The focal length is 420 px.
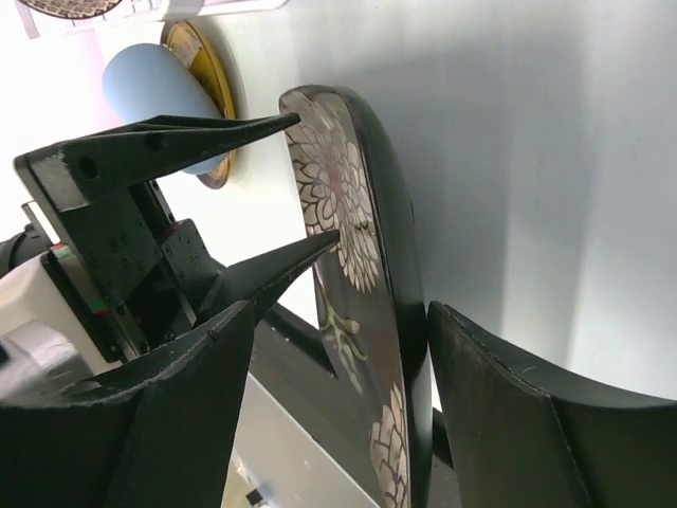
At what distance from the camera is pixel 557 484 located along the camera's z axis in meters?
0.063

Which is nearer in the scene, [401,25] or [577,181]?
[577,181]

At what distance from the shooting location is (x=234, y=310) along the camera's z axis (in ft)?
0.419

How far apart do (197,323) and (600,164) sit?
18.1cm

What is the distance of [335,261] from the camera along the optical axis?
0.229 metres

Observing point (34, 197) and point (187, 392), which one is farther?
point (34, 197)

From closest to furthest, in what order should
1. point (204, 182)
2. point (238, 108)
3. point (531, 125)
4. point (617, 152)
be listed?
point (617, 152), point (531, 125), point (238, 108), point (204, 182)

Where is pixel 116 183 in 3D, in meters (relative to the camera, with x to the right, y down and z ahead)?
(-0.087, -0.026, 0.163)

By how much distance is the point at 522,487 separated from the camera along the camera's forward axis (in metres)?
0.073

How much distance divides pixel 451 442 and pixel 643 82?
0.123m

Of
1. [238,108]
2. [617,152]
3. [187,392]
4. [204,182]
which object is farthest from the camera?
[204,182]

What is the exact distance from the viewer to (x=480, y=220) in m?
0.192

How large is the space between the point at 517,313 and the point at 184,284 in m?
0.161

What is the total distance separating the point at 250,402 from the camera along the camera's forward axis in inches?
25.13

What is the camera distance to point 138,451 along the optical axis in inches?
2.58

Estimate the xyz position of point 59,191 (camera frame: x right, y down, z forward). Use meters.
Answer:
(-0.107, -0.022, 0.158)

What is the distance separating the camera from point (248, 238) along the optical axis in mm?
426

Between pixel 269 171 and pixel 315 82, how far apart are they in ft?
0.344

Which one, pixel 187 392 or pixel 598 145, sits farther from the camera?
pixel 598 145

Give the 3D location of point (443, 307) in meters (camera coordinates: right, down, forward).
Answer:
(0.031, 0.017, 0.126)

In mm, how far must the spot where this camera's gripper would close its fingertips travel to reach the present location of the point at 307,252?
83

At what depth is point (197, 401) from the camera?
9.1 cm

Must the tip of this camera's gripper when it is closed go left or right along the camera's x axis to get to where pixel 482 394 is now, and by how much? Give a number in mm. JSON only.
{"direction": "right", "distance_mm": 32}

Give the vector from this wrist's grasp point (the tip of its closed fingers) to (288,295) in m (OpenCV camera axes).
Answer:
(-0.048, 0.026, 0.246)

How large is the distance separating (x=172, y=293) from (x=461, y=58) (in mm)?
168

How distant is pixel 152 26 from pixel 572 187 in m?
0.462

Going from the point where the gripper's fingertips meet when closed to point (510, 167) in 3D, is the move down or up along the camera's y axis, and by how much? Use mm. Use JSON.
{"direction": "up", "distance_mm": 51}
